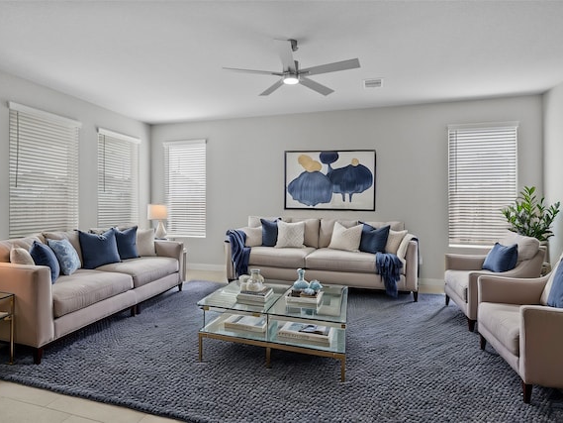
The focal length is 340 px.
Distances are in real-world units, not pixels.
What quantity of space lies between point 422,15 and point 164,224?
207 inches

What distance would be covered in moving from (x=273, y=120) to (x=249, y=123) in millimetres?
432

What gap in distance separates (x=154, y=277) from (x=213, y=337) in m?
1.71

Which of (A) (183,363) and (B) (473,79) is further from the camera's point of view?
(B) (473,79)

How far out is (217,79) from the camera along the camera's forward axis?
13.2 feet

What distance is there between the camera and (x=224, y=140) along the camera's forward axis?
5967mm

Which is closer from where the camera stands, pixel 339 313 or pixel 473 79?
pixel 339 313

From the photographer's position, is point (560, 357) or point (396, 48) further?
point (396, 48)

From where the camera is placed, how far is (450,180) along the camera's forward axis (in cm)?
496

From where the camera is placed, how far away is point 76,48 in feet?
10.5

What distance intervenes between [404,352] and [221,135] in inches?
181

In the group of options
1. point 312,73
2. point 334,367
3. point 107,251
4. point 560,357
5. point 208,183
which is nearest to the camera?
point 560,357

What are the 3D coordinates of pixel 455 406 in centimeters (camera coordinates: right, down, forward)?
(105, 117, 201)

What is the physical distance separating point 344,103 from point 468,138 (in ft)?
6.14

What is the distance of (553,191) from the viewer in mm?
4343

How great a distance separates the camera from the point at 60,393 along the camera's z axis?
218cm

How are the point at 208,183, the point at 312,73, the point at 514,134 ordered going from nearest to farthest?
1. the point at 312,73
2. the point at 514,134
3. the point at 208,183

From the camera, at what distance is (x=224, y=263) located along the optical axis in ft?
19.7

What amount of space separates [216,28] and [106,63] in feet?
4.87

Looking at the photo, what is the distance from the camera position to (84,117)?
4.83 meters

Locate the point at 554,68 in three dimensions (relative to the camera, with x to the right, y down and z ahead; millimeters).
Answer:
(2999, -1564, 3655)

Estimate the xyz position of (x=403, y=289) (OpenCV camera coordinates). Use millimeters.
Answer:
(1549, 994, 4261)

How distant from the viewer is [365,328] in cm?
326
